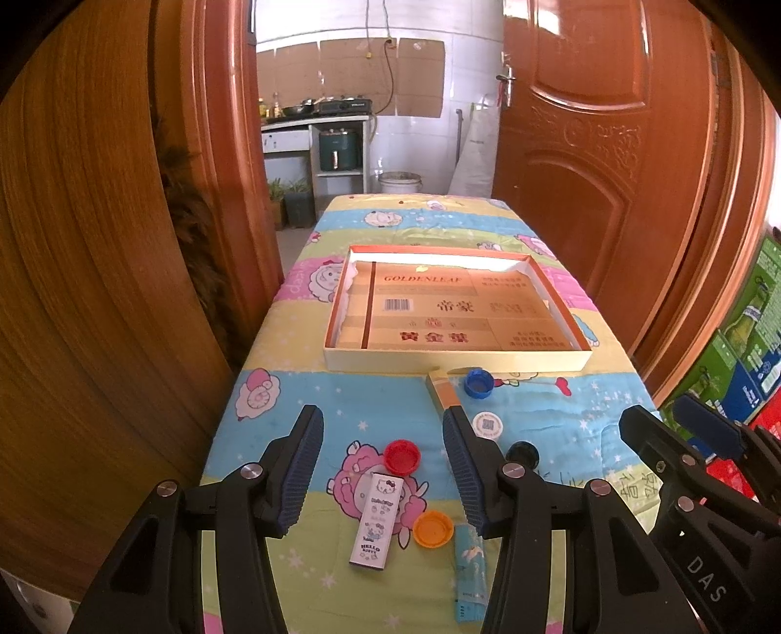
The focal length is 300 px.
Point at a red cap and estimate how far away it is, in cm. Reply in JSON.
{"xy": [401, 457], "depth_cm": 23.9}
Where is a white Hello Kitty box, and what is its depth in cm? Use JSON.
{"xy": [377, 520], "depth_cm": 19.5}
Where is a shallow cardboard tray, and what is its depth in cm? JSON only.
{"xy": [454, 361], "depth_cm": 29.8}
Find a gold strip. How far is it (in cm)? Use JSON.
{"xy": [442, 390], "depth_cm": 27.7}
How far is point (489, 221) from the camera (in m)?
0.653
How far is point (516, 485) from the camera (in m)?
0.068
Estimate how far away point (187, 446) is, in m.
0.227
